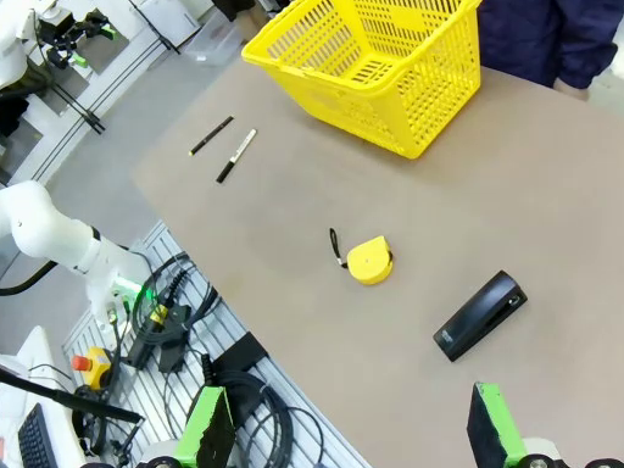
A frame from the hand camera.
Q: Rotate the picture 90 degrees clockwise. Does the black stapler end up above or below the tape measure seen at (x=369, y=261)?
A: Below
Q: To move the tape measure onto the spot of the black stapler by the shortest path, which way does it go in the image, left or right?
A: Right
